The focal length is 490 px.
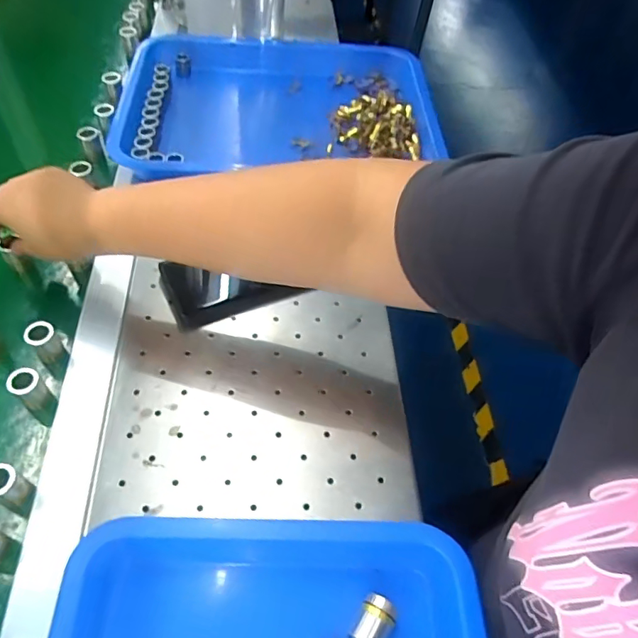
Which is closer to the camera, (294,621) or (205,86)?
(294,621)

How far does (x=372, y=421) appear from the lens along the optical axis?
0.399 m

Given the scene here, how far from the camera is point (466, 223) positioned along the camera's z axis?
266 millimetres

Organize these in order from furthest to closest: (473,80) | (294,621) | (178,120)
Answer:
1. (473,80)
2. (178,120)
3. (294,621)

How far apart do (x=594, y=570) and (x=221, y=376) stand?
29.6 centimetres

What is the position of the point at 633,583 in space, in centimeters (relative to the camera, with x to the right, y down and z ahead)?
(12.9, 10.9, 19.6)

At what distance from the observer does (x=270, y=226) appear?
0.344 metres

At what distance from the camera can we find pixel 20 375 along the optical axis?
36.7cm

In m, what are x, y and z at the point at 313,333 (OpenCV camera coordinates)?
(-0.007, 0.016, 0.451)

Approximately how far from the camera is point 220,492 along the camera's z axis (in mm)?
349

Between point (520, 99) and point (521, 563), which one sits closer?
point (521, 563)

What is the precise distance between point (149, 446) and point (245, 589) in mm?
131

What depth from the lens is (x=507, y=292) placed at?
0.832 feet

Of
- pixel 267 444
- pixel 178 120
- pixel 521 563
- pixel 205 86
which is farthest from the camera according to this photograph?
pixel 205 86

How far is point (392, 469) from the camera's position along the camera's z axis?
1.226ft

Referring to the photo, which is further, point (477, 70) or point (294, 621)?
point (477, 70)

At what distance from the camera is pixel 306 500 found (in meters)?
0.352

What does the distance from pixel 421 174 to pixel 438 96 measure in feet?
6.872

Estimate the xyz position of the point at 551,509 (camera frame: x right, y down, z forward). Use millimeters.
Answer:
(109, 91, 227)

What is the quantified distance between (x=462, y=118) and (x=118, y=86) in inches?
72.38

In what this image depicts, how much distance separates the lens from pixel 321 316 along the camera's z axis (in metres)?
0.462

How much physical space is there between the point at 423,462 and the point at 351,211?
0.661 feet

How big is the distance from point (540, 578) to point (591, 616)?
2.4 cm
